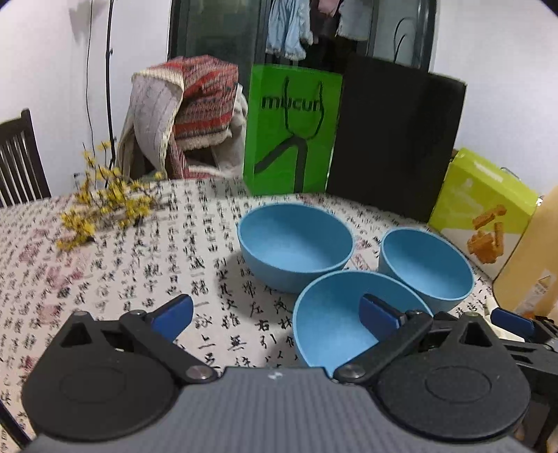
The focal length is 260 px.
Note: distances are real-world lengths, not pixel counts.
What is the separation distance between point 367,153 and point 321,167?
0.363 ft

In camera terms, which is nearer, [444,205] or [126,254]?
[126,254]

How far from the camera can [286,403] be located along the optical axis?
48 millimetres

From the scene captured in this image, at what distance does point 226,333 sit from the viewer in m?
0.29

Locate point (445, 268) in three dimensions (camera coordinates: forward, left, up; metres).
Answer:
(0.357, -0.274, -0.060)

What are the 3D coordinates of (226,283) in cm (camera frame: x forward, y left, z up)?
(35.5, 7.0, -7.2)

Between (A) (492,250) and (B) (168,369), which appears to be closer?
(B) (168,369)

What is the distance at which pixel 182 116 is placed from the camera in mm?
938

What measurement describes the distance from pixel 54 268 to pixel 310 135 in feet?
1.84

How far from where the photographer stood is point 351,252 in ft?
1.04

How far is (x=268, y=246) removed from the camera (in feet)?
1.32

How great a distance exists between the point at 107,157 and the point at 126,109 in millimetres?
355

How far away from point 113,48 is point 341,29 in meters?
2.40

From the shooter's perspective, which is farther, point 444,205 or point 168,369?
point 444,205

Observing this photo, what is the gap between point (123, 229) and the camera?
428 millimetres

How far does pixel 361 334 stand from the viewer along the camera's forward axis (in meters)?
0.29

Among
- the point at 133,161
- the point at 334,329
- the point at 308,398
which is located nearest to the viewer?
the point at 308,398

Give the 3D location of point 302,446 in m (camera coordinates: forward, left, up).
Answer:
(0.036, -0.005, -0.040)

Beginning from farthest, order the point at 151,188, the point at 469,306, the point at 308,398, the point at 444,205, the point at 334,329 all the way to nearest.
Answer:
the point at 151,188 > the point at 444,205 > the point at 469,306 > the point at 334,329 > the point at 308,398

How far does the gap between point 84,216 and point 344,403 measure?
57.6 centimetres

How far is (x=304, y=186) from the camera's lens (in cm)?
59.9

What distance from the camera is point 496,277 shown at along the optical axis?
390mm

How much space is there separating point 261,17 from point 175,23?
2.123ft
